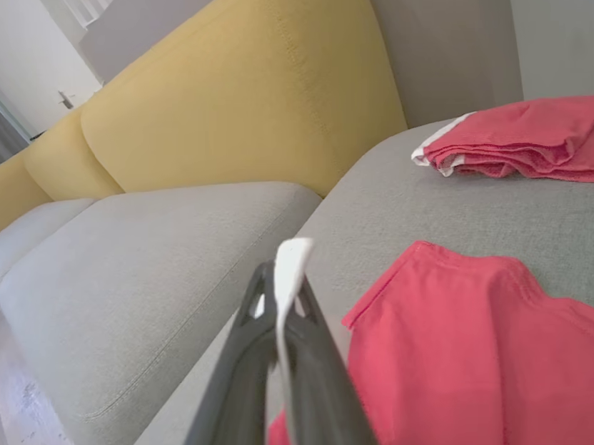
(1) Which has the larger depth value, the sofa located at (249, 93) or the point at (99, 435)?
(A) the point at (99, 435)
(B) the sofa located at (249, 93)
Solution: B
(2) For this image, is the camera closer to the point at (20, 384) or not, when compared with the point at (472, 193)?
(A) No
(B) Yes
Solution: A
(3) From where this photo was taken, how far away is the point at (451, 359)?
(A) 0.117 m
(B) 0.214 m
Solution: B
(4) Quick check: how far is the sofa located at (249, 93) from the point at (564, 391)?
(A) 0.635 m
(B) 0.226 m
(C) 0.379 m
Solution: A
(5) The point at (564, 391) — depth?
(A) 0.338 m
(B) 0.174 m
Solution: B
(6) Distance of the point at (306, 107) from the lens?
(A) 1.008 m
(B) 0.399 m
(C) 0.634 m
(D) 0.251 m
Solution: C
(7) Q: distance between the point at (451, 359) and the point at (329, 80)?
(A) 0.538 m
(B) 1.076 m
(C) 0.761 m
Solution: A
